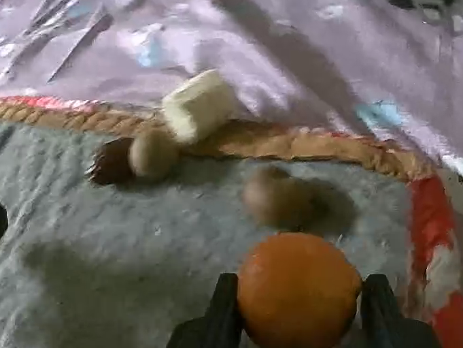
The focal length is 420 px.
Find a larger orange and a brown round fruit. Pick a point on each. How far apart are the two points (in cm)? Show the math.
Larger orange: at (296, 285), depth ≈ 10.1 cm
Brown round fruit: at (111, 168), depth ≈ 18.5 cm
Difference across the image ≈ 9.2 cm
Depth difference = 18.5 - 10.1 = 8.4 cm
Straight-line distance = √(difference across the image² + depth difference²) = √(9.2² + 8.4²) = 12.5 cm
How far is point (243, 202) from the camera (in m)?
0.17
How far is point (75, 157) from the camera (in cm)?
21.0
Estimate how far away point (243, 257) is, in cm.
15.9
